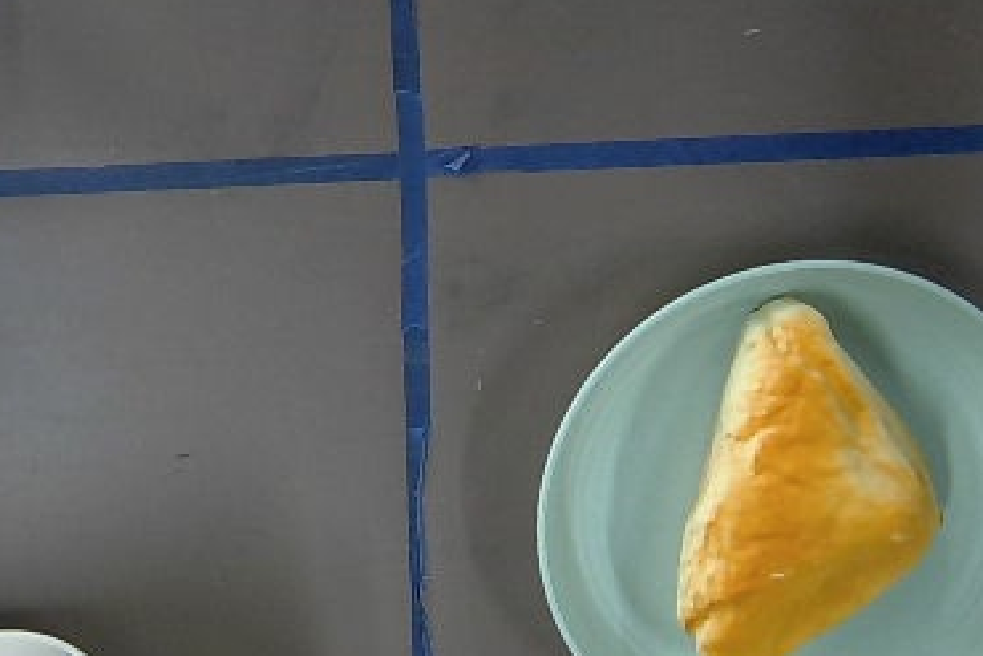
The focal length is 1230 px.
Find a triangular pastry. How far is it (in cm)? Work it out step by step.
Pixel: (816, 513)
Opposite edges: (681, 555), (885, 402)
Size in the image = sqrt((885 - 681)^2 + (555 - 402)^2) = 255 px
Actual size: about 9.1 cm
Depth = focal length * actual size / size in the image = 1230 * 9.1 / 255 = 43.9 cm
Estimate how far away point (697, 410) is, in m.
0.47
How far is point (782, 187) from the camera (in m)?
0.46
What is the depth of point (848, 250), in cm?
46.0
